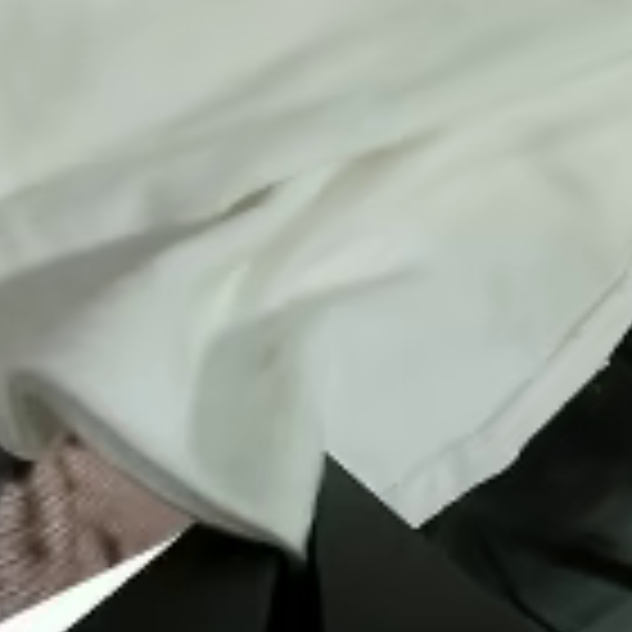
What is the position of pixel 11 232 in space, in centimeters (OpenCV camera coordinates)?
(-6.5, -1.8, 23.2)

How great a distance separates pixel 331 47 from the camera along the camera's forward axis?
26.4 cm

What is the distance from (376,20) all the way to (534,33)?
5.3cm

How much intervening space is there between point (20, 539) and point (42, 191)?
87 mm

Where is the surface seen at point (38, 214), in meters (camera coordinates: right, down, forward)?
(-0.060, -0.022, 0.234)

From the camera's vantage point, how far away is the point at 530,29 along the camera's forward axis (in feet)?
0.974

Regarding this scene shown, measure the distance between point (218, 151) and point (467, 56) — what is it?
0.078 m

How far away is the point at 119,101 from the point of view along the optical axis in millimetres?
238

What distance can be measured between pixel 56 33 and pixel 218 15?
39mm

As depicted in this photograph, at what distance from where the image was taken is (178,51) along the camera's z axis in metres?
0.243

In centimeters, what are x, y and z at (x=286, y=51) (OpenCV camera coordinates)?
(-0.7, -6.3, 25.8)

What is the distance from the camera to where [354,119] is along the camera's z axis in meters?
0.267

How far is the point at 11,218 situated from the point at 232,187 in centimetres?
5.1

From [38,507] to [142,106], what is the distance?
0.100 metres

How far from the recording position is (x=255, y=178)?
0.254 m

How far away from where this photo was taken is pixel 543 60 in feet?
0.985

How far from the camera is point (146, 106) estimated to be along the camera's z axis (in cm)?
24.2

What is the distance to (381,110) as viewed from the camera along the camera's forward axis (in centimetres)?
27.1
